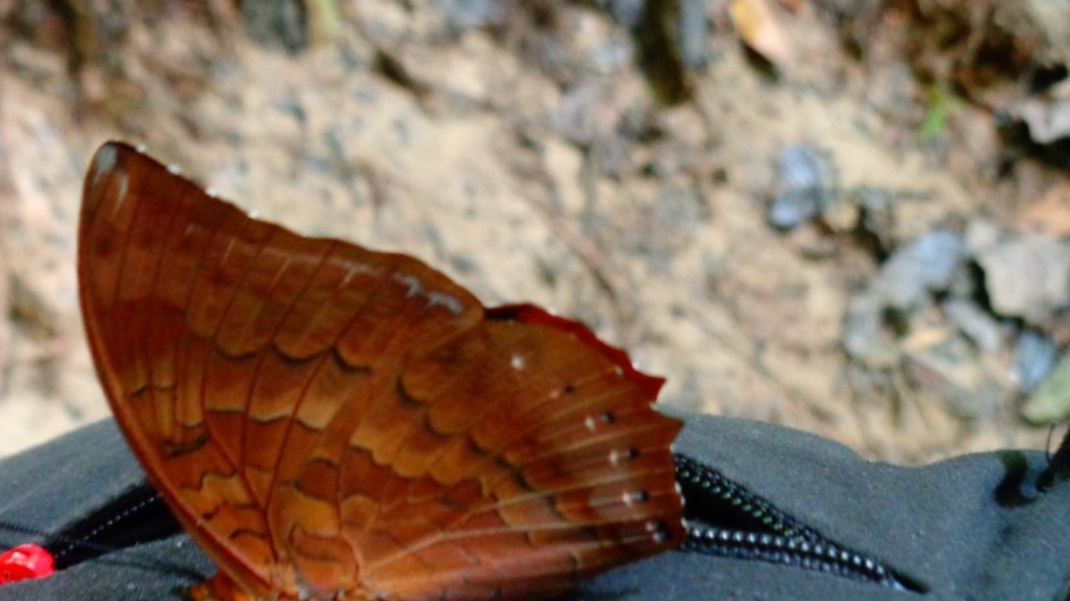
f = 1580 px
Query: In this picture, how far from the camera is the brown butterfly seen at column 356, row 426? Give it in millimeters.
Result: 151mm.
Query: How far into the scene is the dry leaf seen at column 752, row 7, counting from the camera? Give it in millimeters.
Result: 406mm.
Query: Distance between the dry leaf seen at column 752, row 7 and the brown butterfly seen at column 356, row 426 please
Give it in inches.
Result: 11.6in.
